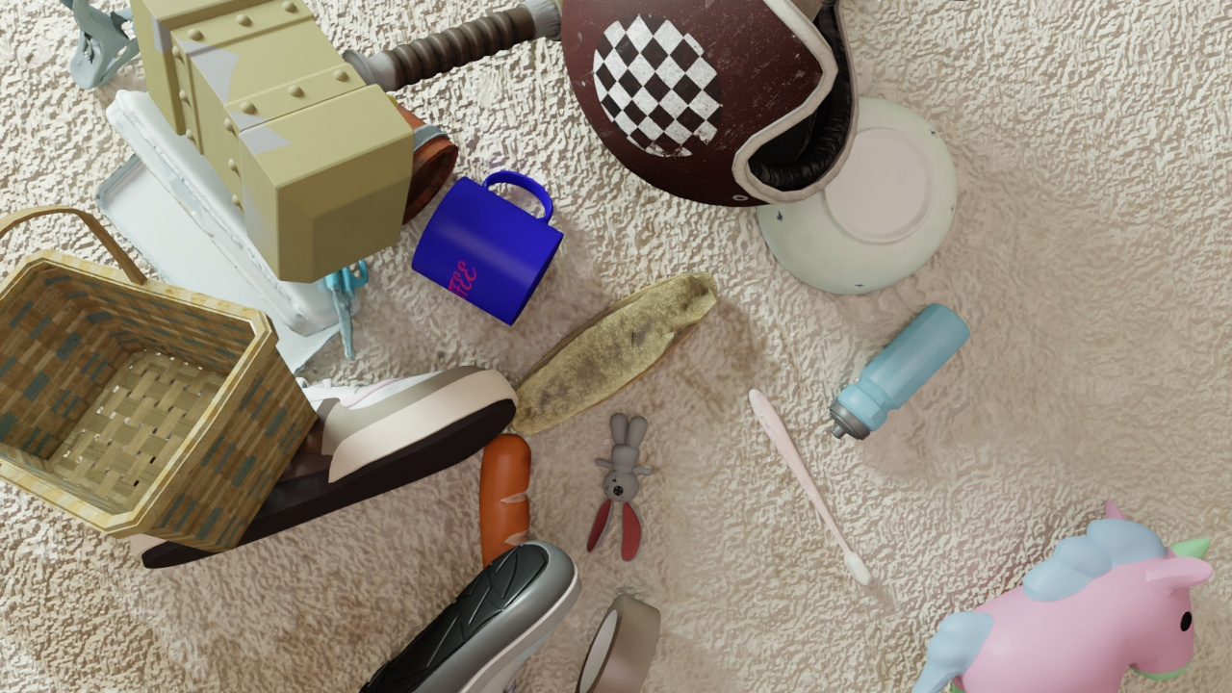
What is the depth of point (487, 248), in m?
0.620
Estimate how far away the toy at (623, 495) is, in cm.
69.1
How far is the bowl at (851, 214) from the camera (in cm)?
66.3
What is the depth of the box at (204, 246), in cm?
63.3
